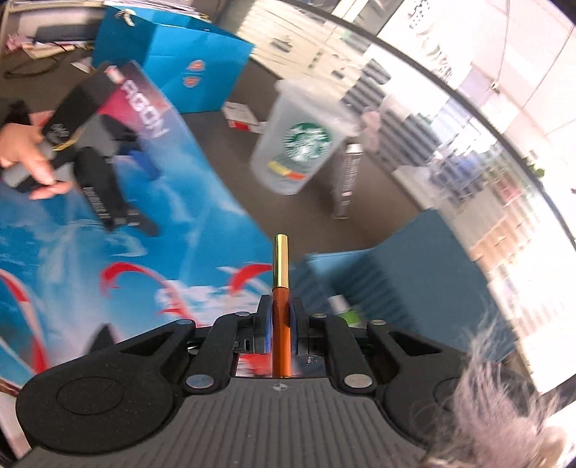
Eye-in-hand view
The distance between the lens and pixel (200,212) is 13.8 inches.
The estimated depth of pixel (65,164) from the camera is 8.4 inches.
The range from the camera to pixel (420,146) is 17.2 inches.
